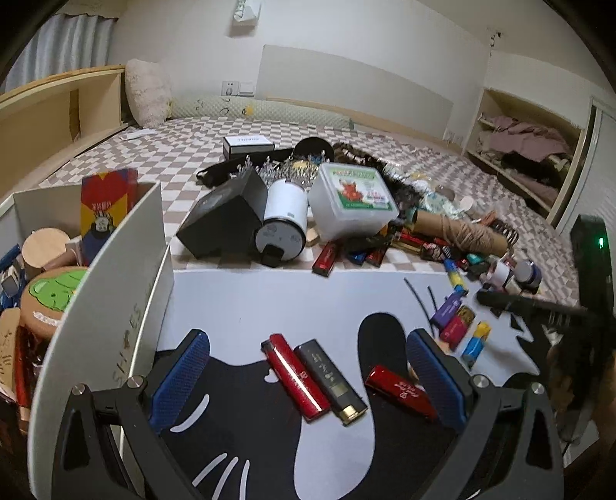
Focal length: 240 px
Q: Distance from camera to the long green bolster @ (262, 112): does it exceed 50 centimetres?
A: Yes
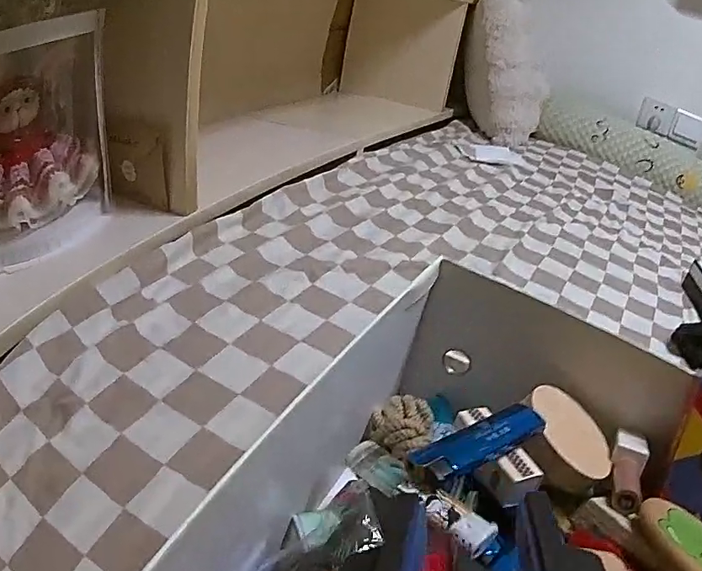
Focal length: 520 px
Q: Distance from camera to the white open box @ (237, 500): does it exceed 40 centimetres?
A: No
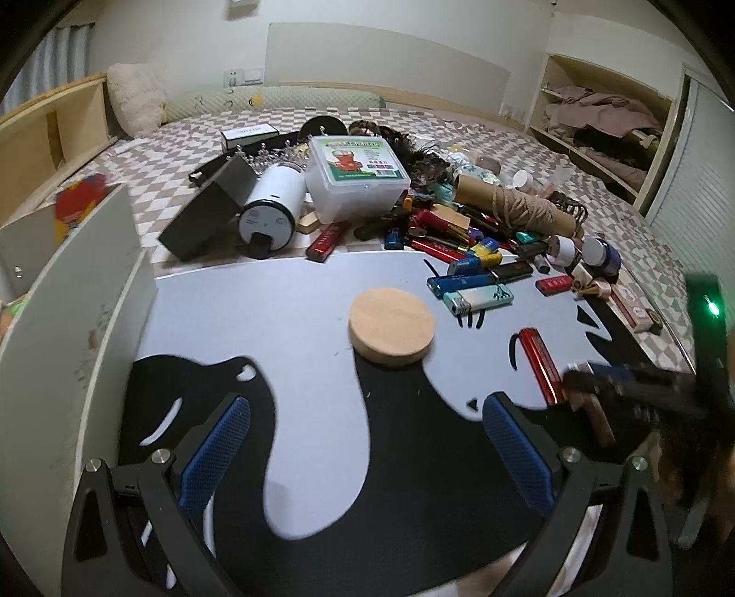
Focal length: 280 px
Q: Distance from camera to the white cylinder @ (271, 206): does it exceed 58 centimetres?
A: No
